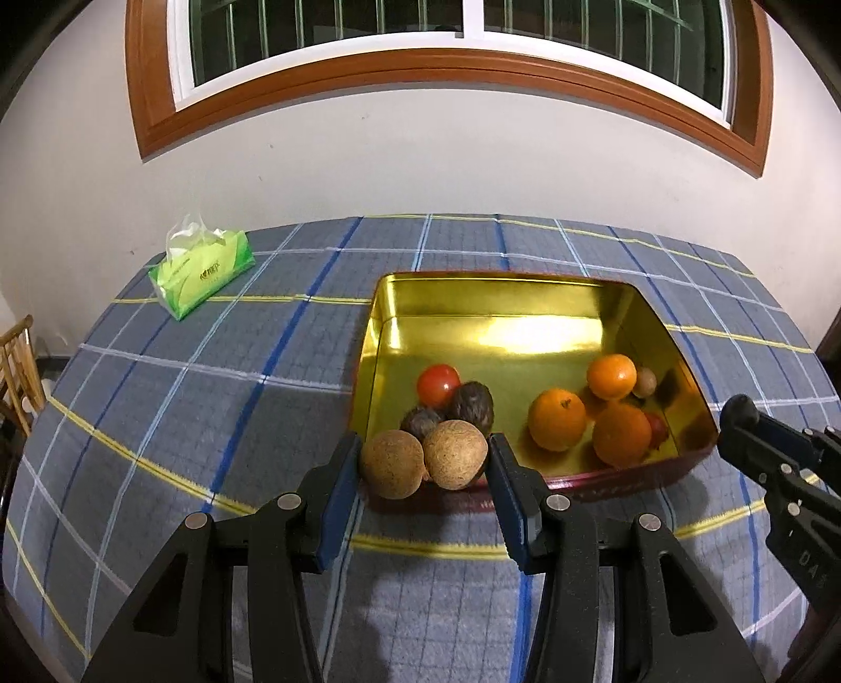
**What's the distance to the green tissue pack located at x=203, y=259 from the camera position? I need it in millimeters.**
313 millimeters

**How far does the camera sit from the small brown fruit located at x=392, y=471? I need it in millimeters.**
101 millimeters

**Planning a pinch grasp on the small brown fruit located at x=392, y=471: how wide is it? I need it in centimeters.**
2.2 centimeters

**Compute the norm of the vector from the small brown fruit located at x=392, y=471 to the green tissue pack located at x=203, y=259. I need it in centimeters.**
36.6 centimeters

